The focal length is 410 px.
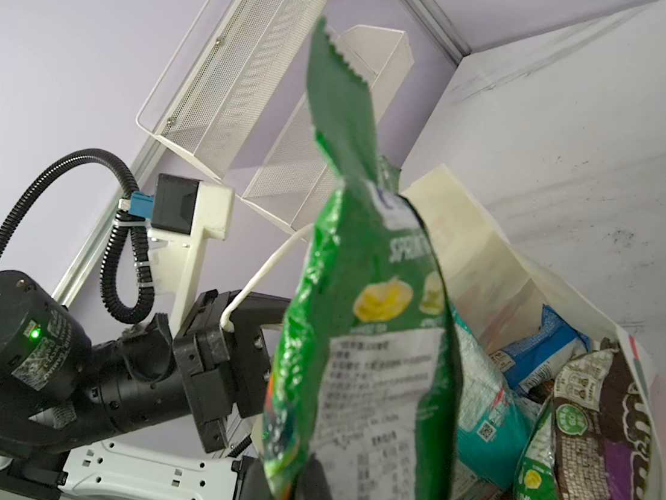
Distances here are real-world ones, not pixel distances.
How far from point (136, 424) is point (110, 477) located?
0.892ft

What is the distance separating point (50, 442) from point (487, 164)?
62.1 cm

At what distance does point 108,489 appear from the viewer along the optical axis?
42.8 cm

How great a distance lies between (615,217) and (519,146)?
18.3 centimetres

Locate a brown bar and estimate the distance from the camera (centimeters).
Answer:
(599, 438), 24.9 centimeters

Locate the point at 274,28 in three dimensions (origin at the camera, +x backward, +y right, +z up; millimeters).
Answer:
(-529, -80, 274)

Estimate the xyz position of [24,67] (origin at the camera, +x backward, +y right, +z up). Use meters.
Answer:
(-0.517, -0.434, 0.239)

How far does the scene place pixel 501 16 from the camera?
752mm

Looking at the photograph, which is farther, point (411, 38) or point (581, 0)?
point (411, 38)

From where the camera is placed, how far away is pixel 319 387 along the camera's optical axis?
2.98 inches

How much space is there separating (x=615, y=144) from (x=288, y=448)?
564 mm

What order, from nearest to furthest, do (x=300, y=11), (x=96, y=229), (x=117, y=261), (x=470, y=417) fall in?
(x=117, y=261)
(x=470, y=417)
(x=300, y=11)
(x=96, y=229)

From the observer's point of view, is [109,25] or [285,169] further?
[285,169]

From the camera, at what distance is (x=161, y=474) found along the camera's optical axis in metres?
0.439

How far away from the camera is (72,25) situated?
536 mm

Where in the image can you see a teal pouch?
(486, 412)

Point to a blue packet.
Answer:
[542,350]

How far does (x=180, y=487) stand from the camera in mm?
437

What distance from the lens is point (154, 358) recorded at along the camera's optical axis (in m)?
0.234

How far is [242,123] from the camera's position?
55.1 centimetres
